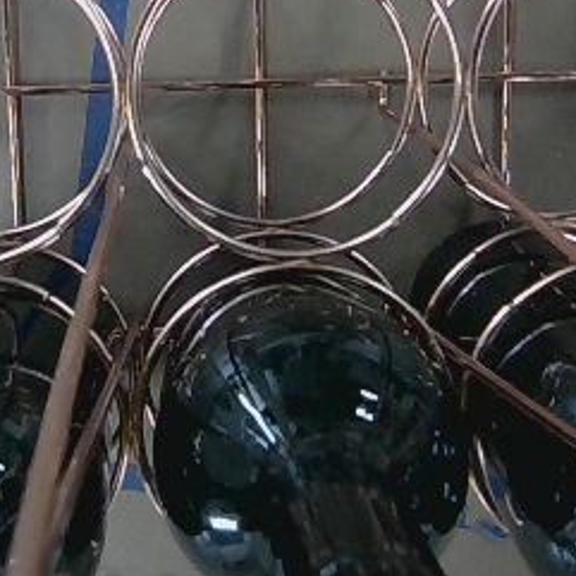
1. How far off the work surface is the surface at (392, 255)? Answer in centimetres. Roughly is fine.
approx. 0 centimetres
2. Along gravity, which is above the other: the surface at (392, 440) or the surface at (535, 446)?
the surface at (392, 440)
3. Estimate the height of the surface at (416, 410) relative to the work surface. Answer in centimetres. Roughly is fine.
approx. 16 centimetres
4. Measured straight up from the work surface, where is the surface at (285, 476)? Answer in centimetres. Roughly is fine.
approx. 18 centimetres
